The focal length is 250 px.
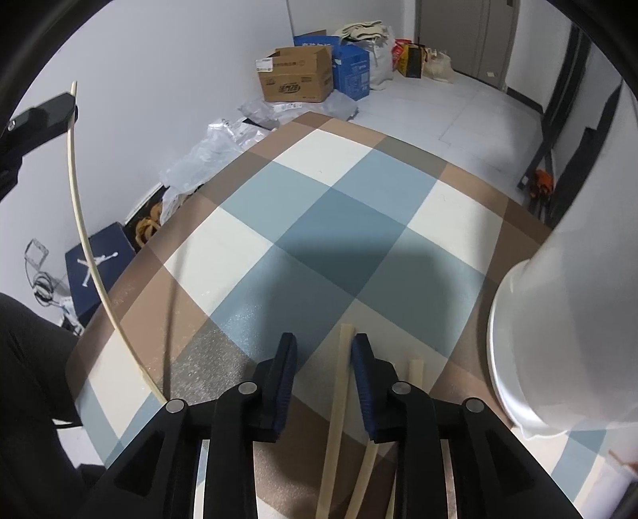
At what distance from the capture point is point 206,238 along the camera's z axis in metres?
0.164

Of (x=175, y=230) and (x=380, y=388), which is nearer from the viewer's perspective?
(x=380, y=388)

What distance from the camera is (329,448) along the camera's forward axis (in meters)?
0.103

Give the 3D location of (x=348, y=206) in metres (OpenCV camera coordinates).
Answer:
(0.016, -0.049, 0.168)

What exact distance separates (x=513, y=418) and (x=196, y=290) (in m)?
0.206

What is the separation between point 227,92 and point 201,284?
979 mm

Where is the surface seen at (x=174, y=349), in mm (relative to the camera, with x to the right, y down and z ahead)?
(-96, 46, 130)

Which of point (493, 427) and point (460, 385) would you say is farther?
point (460, 385)

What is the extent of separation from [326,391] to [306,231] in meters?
0.100

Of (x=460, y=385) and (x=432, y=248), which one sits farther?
(x=432, y=248)

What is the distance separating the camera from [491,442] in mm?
49

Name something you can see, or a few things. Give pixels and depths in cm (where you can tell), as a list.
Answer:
- table [339,200]: 17.1 cm
- white holder [558,339]

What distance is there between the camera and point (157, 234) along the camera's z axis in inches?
6.75

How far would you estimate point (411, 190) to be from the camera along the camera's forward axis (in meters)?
0.172

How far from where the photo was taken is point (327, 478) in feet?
0.309

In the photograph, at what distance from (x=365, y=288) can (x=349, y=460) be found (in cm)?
9.6

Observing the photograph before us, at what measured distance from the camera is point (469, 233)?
0.153 meters

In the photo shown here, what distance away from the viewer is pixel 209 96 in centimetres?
67.2
